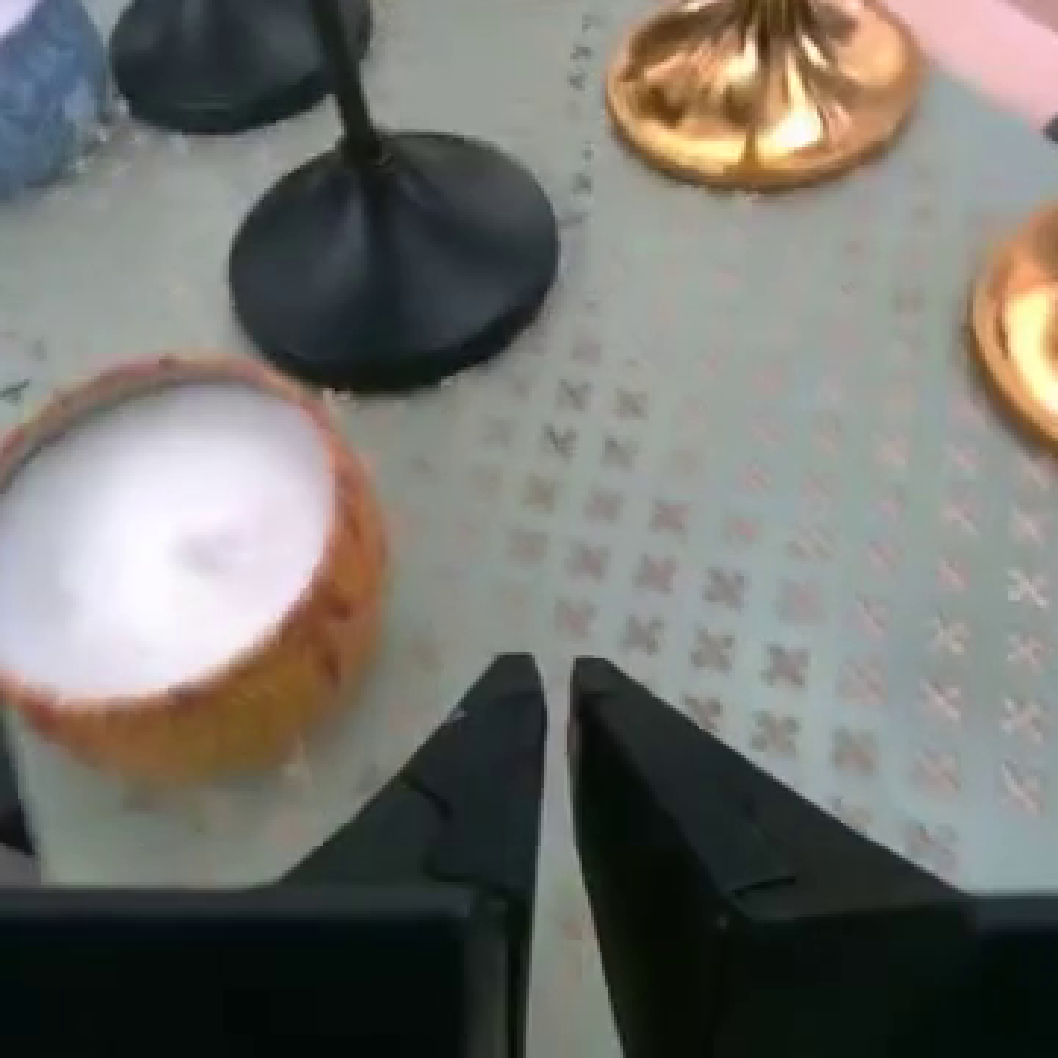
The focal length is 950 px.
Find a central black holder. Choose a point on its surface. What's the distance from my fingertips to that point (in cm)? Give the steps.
Where the fingertips would meet: pixel (559, 696), depth ≈ 10.9 cm
Central black holder: pixel (395, 251), depth ≈ 18.1 cm
Ahead = object depth - fingertip depth = 18.1 - 10.9 = 7.2 cm
Right of the fingertips ≈ -2.4 cm
Down from the fingertips ≈ -7.2 cm
Total distance = √(ahead² + right² + down²) = √(7.2² + (-2.4)² + (-7.2)²) = 10.5 cm
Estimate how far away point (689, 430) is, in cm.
17.1
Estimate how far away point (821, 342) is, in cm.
17.7
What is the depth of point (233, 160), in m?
0.23
